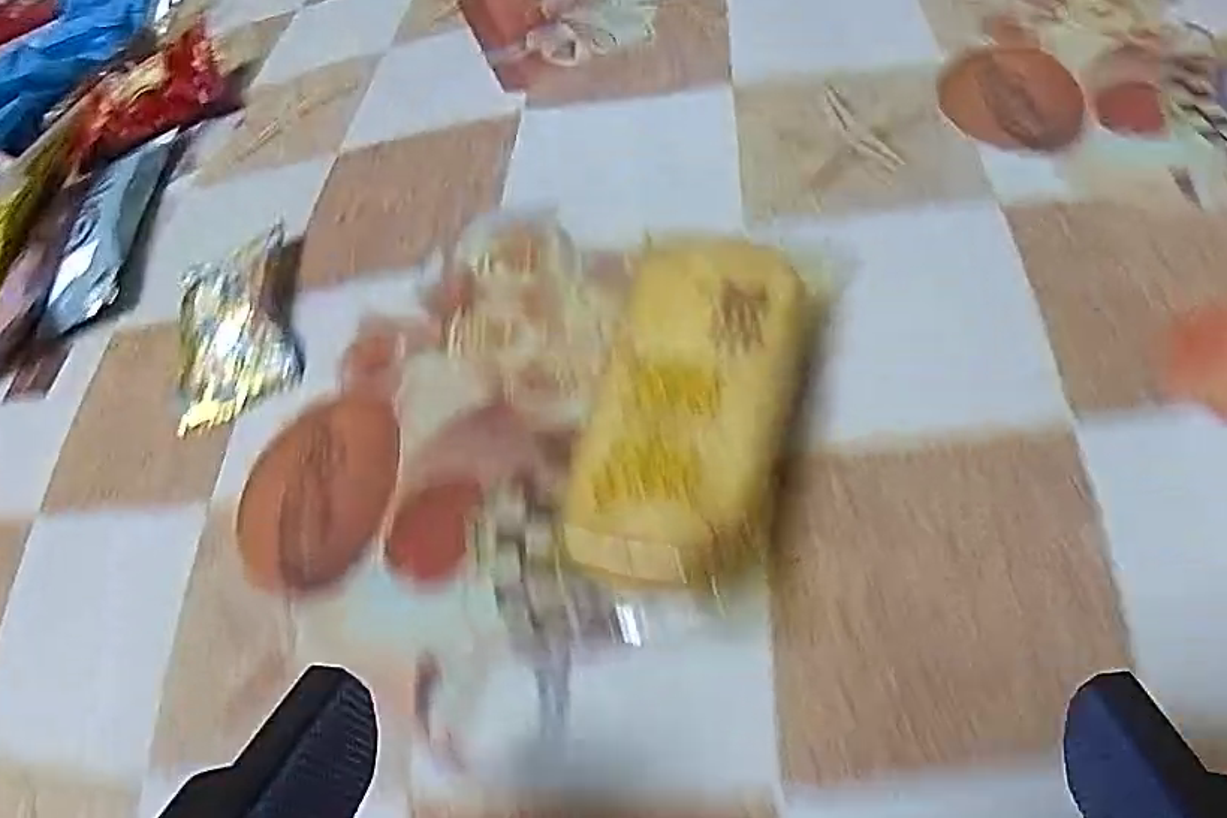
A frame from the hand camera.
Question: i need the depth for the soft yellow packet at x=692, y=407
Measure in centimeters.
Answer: 16.9 centimeters

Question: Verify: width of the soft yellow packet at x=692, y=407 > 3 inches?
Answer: no

